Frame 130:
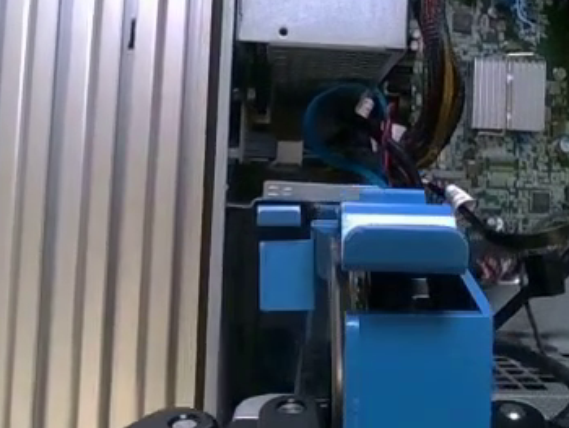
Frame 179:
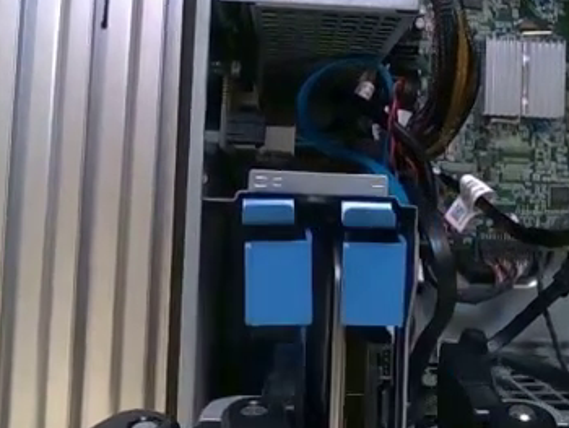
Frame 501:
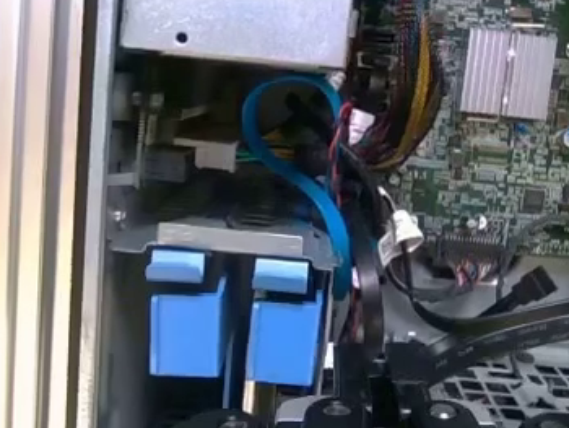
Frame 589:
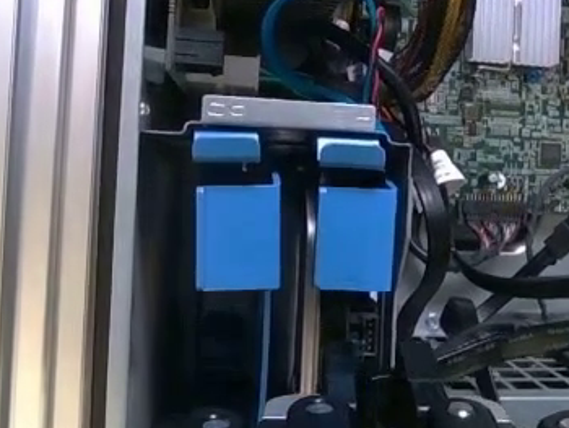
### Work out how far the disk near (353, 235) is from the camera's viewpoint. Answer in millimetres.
Roughly 163 millimeters

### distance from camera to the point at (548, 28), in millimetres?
Roughly 292 millimeters

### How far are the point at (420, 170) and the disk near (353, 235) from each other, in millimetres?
Roughly 51 millimeters

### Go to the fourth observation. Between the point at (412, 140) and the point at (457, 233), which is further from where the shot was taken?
The point at (457, 233)

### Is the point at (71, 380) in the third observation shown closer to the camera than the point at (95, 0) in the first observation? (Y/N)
Y

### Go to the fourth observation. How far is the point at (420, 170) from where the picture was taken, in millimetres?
Roughly 203 millimeters

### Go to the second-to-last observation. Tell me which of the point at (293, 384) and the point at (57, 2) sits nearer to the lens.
The point at (293, 384)

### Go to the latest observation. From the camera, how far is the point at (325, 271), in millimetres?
Roughly 163 millimeters

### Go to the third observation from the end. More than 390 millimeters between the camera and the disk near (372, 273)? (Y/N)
N

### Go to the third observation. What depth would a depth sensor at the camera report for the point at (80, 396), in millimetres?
Roughly 196 millimeters

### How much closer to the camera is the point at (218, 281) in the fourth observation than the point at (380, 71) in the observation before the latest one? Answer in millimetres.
129 millimeters

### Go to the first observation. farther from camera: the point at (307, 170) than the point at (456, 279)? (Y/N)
Y

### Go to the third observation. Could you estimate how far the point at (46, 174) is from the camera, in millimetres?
Roughly 354 millimeters

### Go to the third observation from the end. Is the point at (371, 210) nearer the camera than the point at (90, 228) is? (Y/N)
Y

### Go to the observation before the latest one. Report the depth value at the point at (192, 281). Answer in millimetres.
Roughly 194 millimeters

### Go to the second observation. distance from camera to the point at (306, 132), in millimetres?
Roughly 262 millimeters

